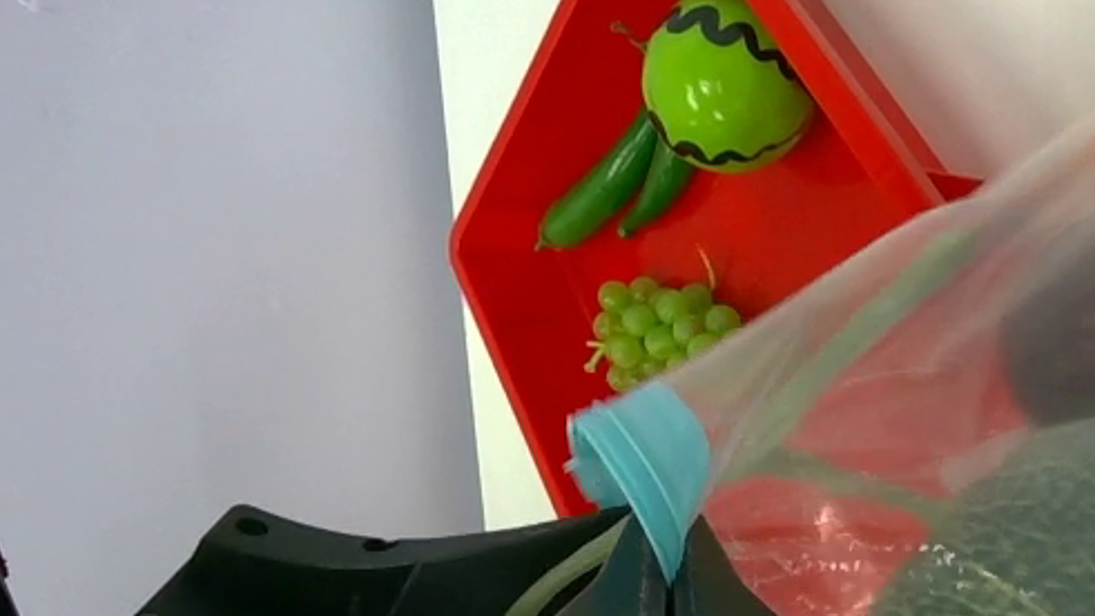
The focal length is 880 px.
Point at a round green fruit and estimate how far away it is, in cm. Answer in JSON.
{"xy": [723, 94], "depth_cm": 38.0}
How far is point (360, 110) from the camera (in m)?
0.734
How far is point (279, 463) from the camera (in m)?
0.687
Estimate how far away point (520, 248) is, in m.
0.596
